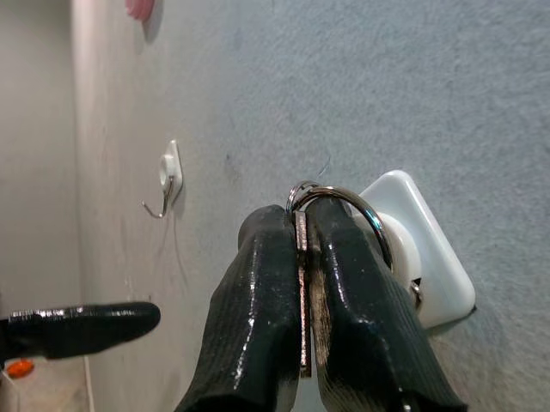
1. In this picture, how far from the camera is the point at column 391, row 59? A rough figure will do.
10 cm or so.
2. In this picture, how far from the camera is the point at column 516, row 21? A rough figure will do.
7 cm or so.
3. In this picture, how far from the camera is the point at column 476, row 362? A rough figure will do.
8 cm or so.
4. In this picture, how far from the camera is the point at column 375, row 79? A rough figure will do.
10 cm or so.
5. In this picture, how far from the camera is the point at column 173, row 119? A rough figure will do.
28 cm or so.
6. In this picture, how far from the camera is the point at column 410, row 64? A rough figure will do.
9 cm or so.
